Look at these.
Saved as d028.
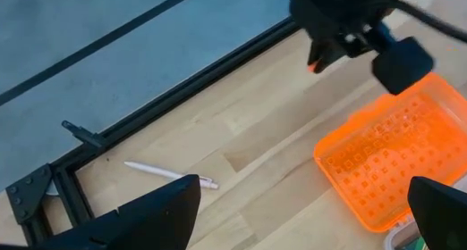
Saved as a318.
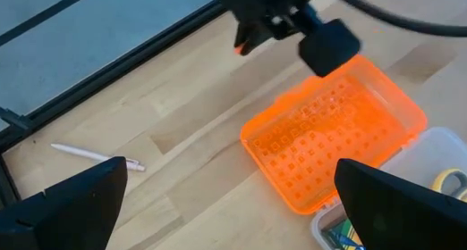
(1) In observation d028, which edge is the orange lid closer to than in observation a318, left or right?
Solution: Right
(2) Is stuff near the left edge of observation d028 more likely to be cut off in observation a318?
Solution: Yes
